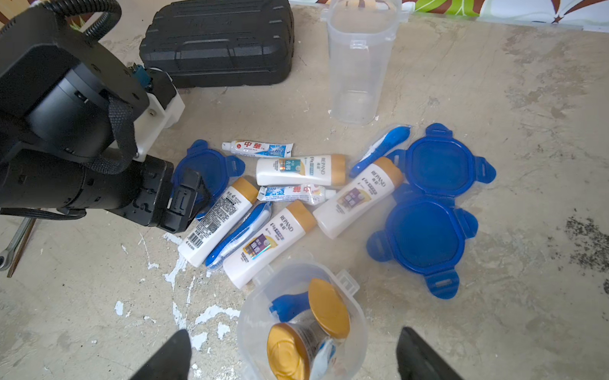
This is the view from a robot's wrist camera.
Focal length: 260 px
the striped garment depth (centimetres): striped garment not found
empty tumbler pixel: 361,57
the black hard case distance to camera (centimetres): 40
farther target (the surface at 83,207, the surface at 476,219): surface at 476,219
